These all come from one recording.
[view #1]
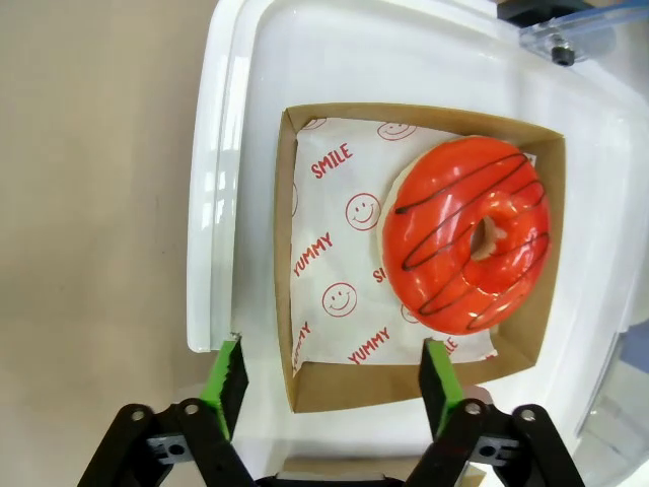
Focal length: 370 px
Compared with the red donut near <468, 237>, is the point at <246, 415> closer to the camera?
No
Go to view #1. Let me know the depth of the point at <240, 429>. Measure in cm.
18.6 cm
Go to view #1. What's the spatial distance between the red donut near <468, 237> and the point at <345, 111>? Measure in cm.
7.4 cm
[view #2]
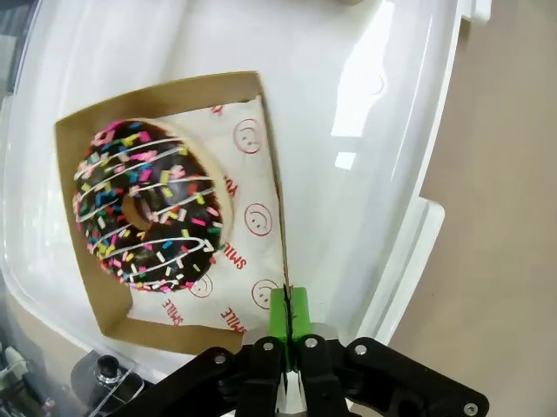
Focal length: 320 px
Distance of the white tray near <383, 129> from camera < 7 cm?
No
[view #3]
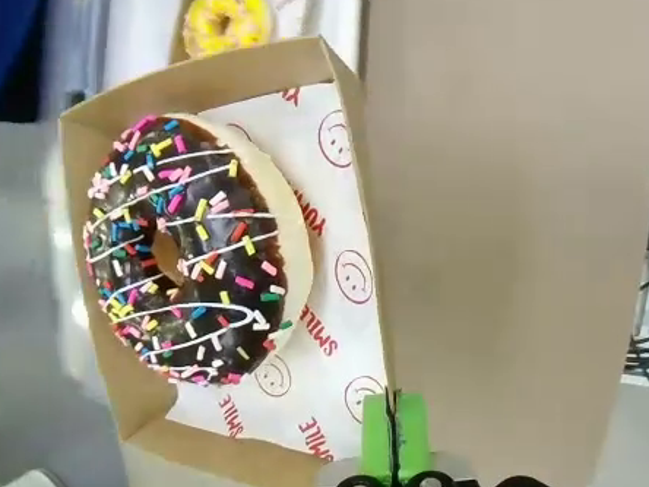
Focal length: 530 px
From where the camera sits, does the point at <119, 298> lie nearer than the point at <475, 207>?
Yes
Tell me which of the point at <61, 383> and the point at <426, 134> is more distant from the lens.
The point at <61, 383>
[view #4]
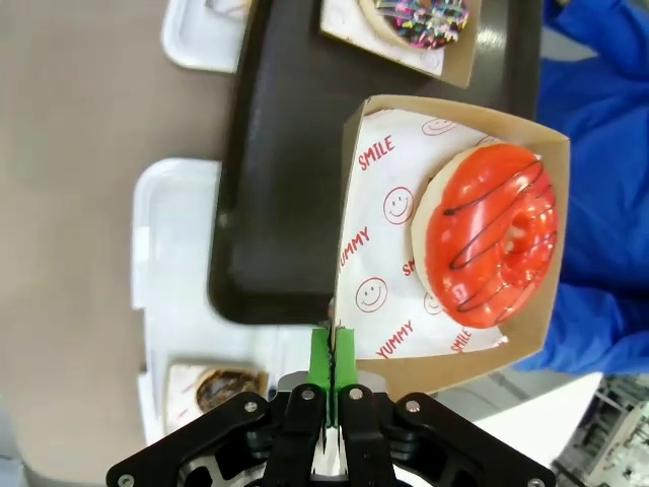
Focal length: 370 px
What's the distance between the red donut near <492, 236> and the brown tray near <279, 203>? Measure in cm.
16.5 cm
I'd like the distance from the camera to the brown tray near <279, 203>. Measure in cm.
27.1 cm
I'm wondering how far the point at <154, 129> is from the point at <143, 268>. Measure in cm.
16.5 cm
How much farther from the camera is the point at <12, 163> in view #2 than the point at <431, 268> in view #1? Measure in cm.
4.3 cm
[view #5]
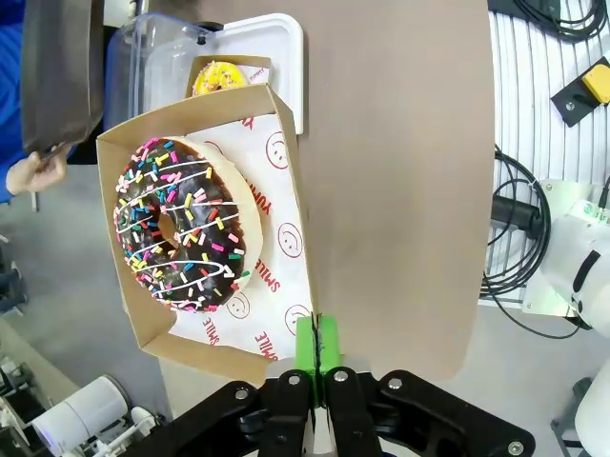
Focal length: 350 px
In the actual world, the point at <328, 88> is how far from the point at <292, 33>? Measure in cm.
9.3 cm
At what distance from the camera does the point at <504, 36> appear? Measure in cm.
44.4 cm
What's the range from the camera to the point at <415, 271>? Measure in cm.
45.6 cm
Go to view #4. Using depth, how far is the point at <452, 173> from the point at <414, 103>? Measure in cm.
3.6 cm
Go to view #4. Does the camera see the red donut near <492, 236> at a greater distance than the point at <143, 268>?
No
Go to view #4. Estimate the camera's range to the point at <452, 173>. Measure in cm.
15.4 cm
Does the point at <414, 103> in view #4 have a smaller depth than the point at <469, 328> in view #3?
Yes
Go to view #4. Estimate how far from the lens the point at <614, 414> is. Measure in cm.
301.8 cm
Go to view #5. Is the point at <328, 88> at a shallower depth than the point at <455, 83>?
No
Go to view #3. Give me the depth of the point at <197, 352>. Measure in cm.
16.7 cm
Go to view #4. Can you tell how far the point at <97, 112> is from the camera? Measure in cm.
35.1 cm
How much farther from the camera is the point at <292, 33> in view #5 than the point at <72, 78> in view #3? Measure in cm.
7.4 cm
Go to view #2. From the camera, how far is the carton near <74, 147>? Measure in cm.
14.9 cm
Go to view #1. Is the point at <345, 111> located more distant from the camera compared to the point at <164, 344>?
No
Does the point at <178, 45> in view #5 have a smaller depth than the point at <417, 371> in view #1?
No
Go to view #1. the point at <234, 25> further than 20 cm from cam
No
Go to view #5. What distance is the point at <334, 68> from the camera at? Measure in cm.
43.3 cm
